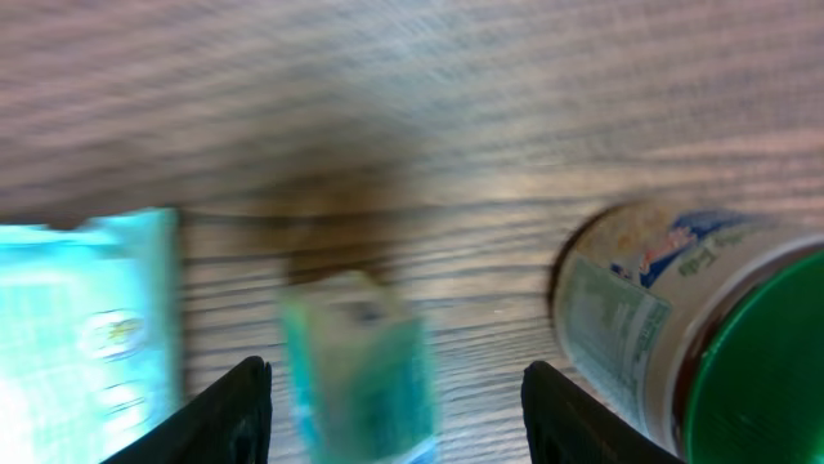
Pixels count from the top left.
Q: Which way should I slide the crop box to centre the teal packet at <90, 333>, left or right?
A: Left
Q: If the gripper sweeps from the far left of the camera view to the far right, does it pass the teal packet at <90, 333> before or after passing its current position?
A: Before
